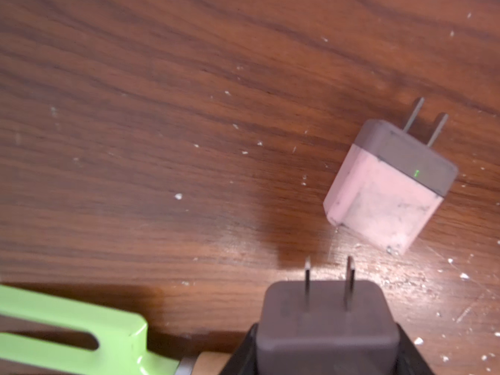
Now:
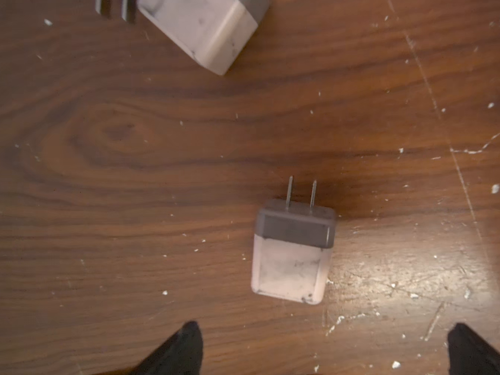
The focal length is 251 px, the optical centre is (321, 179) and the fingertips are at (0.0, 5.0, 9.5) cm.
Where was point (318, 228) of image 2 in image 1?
[445, 170]
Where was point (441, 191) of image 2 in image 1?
out of view
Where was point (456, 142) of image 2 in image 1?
out of view
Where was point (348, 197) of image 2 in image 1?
[448, 151]
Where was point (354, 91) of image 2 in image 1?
out of view
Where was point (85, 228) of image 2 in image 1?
[76, 61]
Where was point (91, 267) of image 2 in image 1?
[66, 124]
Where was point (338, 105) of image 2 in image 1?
[481, 40]
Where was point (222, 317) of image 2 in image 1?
[248, 248]
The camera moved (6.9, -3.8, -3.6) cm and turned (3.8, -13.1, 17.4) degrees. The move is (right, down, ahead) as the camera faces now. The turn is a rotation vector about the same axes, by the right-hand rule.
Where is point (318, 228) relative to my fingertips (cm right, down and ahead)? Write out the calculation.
Same point in image 1: (445, 170)
Lens distortion: small
Corrected for the turn = (445, 170) rotated by (-3.8, 13.1, -17.4) degrees = (518, 135)
Shift in x = 518 − 318 = 200 px
Pixels from centre = 518 − 321 = 197 px
Depth = (focal length × move right − pixels from centre × move ahead) / shift = (251 × 6.9 − 197 × (-3.6)) / 200 = (1731.9 − (-709.2)) / 200 = 2441.1 / 200 = 12.2 cm
Right of the camera ≈ -0.2 cm
Down from the camera ≈ 2.2 cm
Offset = (right, down, depth) − fingertips = (-0.2, 2.2, 12.2) − (0.0, 5.0, 9.5) = (-0.2, -2.8, 2.7) cm
Would the fingertips close on that exact spot? no
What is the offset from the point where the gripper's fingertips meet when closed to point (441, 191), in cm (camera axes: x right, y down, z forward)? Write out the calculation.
Same point in image 1: out of view, so can't triangulate
Depth ≈ 14.4 cm
Right of the camera = (x − centre x) × depth / focal length = (441 − 321) × 14.4 / 251 = 6.9 cm
Down from the camera = (y − centre y) × depth / focal length = (191 − 179) × 14.4 / 251 = 0.7 cm
Offset = (right, down, depth) − fingertips = (6.9, 0.7, 14.4) − (0.0, 5.0, 9.5) = (6.9, -4.3, 4.9) cm
Would the fingertips close on that exact spot? no
